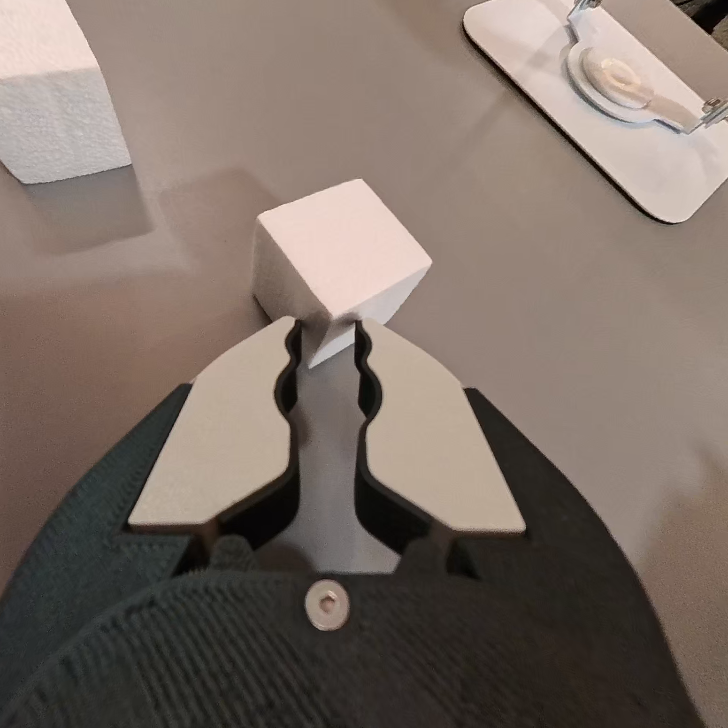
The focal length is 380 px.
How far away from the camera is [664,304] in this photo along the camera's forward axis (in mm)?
256

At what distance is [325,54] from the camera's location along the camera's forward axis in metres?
0.233

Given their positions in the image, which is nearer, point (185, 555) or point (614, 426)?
point (185, 555)

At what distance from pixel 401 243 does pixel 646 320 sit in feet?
0.624

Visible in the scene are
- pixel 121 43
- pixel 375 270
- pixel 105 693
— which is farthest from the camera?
pixel 121 43

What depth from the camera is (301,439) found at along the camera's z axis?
0.530ft

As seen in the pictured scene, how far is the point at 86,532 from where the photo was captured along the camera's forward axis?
0.196 ft

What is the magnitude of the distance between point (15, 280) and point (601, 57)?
417mm

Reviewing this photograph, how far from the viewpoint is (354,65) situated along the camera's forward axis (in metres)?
0.238

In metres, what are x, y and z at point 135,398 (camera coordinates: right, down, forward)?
(-0.093, 0.013, 0.145)

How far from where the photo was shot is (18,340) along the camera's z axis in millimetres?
137

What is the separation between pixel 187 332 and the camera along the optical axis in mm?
158

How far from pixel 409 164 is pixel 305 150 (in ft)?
0.211

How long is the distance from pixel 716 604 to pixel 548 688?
0.221 metres

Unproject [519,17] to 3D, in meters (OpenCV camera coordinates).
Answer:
(0.124, -0.282, 0.304)

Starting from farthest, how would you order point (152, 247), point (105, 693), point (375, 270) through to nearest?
1. point (152, 247)
2. point (375, 270)
3. point (105, 693)

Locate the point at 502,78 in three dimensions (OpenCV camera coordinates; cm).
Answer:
(10.1, -21.3, 27.9)

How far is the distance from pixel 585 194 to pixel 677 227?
75 millimetres

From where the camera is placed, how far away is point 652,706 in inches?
2.02

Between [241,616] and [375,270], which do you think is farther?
[375,270]

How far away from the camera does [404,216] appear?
214mm

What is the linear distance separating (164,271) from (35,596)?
14.2cm

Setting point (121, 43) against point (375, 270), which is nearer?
point (375, 270)
